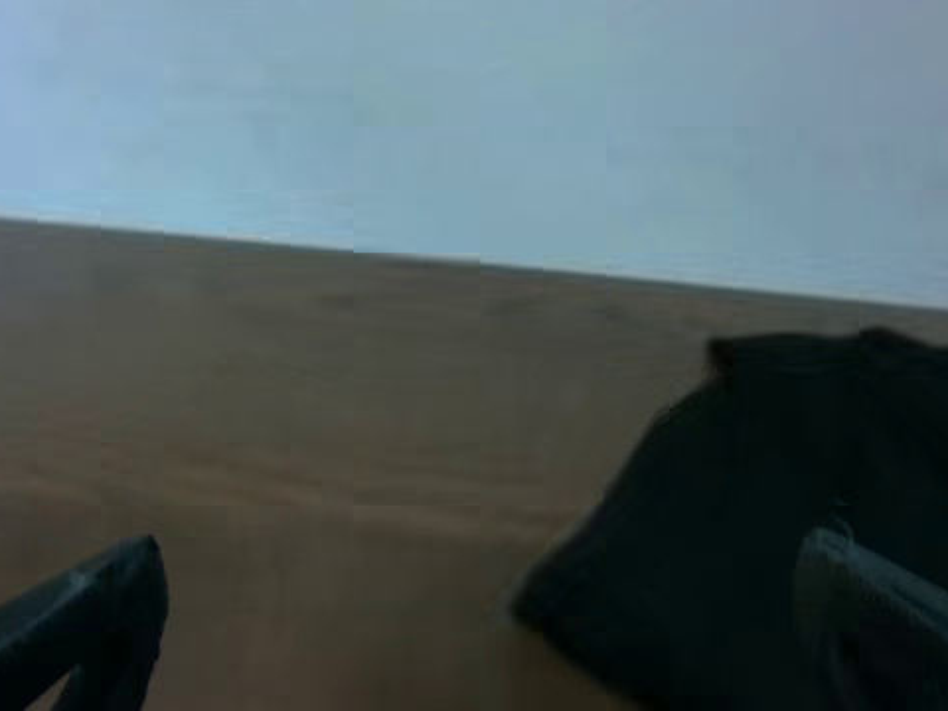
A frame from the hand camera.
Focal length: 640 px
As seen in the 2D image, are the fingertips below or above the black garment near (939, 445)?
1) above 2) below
2)
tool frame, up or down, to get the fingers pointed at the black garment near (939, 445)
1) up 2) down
2)
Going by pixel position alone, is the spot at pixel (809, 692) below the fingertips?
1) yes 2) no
1)
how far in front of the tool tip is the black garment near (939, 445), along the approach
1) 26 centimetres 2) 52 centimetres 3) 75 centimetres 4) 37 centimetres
1)
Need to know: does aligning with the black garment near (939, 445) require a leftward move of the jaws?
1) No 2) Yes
1)
